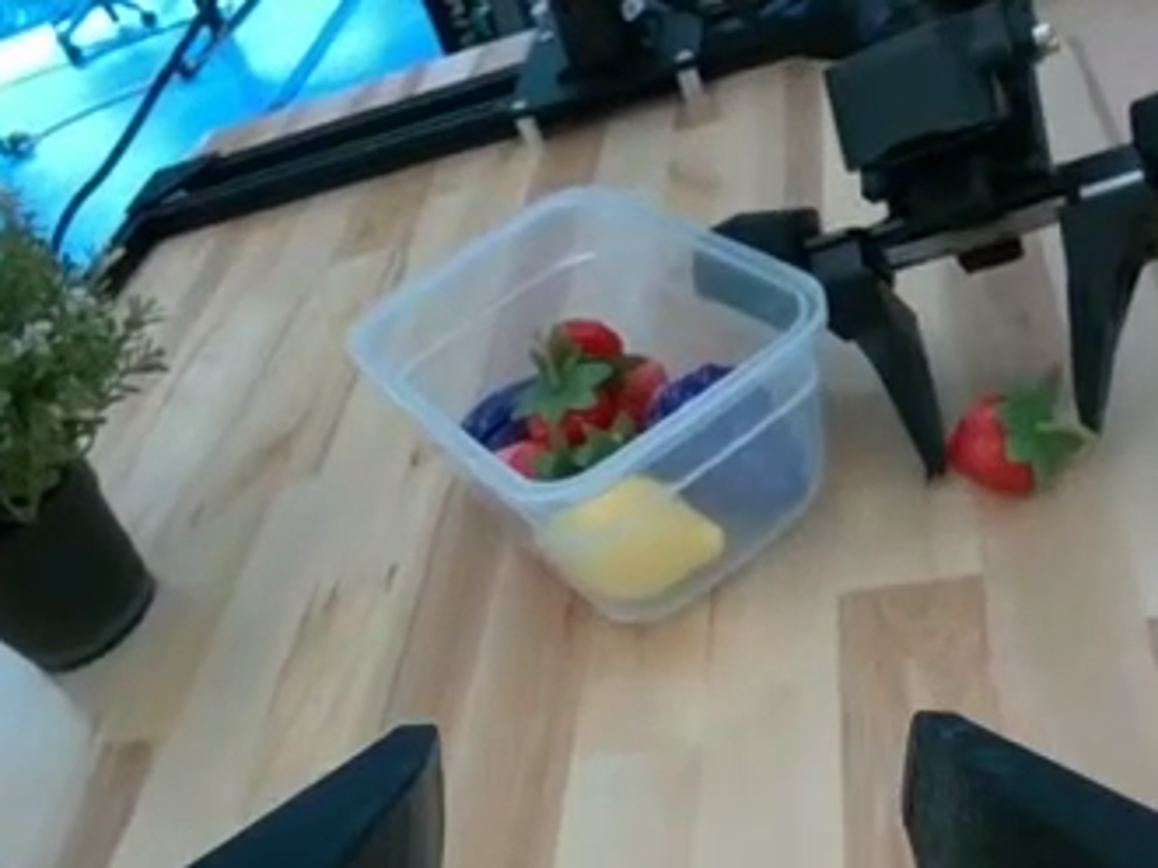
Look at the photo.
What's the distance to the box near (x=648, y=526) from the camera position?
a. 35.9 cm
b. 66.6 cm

a

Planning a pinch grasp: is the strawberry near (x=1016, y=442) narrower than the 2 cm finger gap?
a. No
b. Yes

a

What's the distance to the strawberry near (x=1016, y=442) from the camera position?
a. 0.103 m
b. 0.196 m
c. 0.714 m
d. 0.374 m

d

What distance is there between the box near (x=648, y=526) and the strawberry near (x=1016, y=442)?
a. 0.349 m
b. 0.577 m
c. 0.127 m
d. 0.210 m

c

